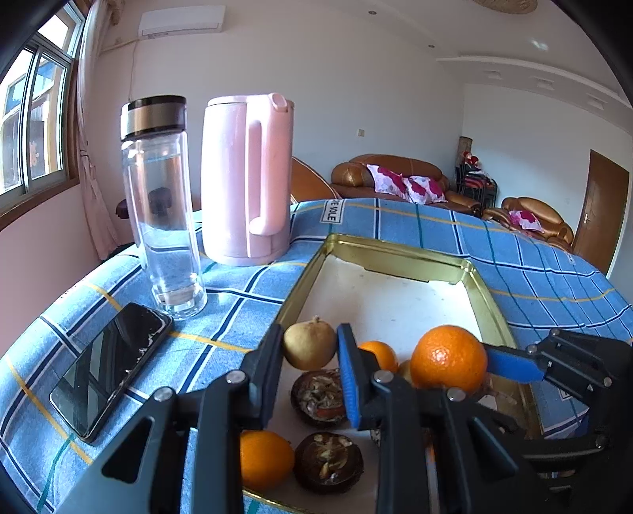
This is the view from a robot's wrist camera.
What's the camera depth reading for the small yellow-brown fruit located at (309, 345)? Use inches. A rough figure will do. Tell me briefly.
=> Roughly 4 inches.
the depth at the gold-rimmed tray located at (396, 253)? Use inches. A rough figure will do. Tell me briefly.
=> Roughly 12 inches from the viewpoint.
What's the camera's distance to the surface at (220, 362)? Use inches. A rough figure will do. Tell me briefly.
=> 7 inches.
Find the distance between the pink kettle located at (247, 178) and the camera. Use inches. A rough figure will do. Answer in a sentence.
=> I'd estimate 10 inches.
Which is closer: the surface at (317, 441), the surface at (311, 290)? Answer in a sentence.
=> The surface at (317, 441) is nearer.
